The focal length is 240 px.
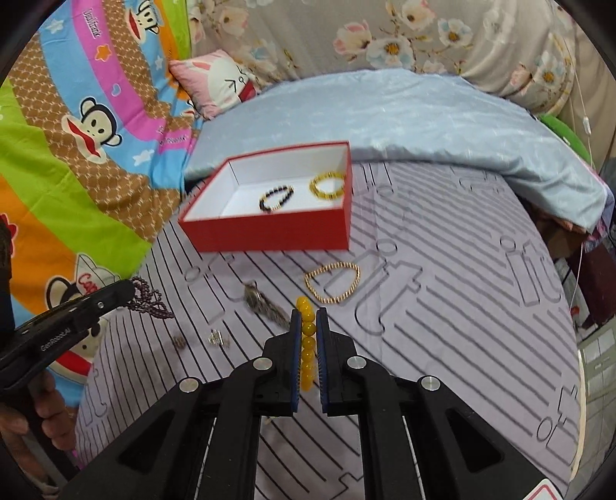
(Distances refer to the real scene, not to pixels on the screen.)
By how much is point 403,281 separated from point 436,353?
0.285 ft

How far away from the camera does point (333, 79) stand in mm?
836

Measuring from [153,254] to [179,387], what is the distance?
39.0cm

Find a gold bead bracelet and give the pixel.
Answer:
(334, 282)

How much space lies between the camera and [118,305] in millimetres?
146

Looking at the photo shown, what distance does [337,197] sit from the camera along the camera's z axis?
0.357m

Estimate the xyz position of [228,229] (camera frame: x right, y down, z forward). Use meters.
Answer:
(-0.101, -0.038, 0.287)

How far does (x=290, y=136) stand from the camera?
1.567 feet

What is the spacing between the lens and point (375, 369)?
0.225ft

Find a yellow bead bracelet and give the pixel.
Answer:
(307, 342)

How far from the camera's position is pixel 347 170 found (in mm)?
291

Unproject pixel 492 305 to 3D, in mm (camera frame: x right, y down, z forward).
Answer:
(196, 50, 197)

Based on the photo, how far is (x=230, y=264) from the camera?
0.312 meters

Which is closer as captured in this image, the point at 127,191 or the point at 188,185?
the point at 127,191

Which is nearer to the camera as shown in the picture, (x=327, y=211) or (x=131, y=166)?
(x=327, y=211)

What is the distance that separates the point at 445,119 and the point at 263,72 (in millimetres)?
922

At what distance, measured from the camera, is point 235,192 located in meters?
0.434

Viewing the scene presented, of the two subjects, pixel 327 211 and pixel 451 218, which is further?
pixel 451 218

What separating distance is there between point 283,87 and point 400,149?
0.791 metres
